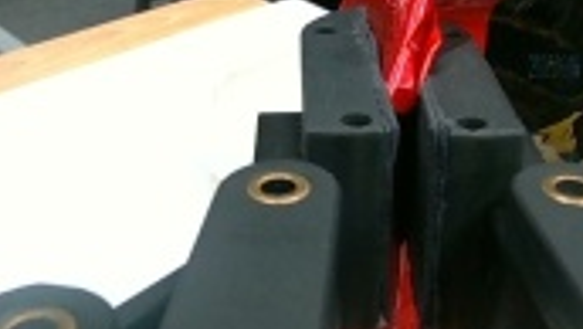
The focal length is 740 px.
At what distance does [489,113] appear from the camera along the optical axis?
0.265 ft

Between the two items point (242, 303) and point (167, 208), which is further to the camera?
point (167, 208)

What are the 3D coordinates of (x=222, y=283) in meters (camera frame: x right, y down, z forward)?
(-0.006, 0.010, 0.063)

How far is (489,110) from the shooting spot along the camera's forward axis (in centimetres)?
8.1

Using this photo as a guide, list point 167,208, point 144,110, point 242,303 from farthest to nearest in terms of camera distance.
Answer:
1. point 144,110
2. point 167,208
3. point 242,303

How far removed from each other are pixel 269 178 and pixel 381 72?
2.7 cm

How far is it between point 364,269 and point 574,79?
0.066 metres

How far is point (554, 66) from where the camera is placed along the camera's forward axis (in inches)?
5.02

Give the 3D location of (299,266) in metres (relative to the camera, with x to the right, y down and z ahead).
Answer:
(0.001, 0.009, 0.064)

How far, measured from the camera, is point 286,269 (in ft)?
0.209

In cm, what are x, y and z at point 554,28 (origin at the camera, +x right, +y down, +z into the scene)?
(4.5, -2.3, 12.3)

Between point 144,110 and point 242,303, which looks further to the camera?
point 144,110

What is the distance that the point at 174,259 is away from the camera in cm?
39.4

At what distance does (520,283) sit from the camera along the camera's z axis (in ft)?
0.251

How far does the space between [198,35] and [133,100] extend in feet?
0.384

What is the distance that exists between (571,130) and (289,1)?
0.580m

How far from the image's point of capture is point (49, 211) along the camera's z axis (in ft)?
1.348

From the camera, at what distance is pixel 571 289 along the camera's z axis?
61mm

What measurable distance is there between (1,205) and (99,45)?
0.215 m

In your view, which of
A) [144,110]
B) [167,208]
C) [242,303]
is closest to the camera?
[242,303]

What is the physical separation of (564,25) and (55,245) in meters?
0.322

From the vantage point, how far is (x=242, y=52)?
59.3 cm
